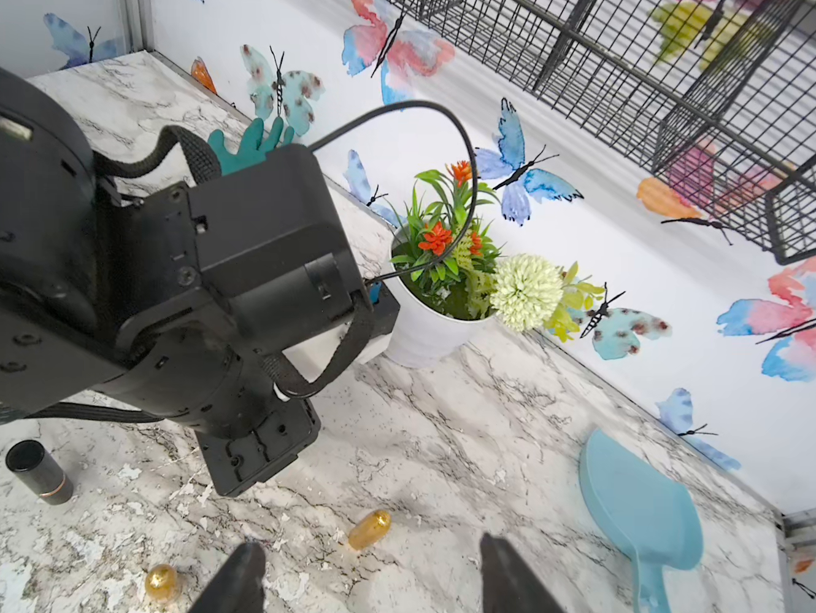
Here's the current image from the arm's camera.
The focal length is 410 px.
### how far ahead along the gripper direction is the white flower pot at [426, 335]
around 29.8cm

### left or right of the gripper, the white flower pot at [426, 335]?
right

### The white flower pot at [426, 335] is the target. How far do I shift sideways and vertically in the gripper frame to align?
6.1cm to the right, then 9.6cm down

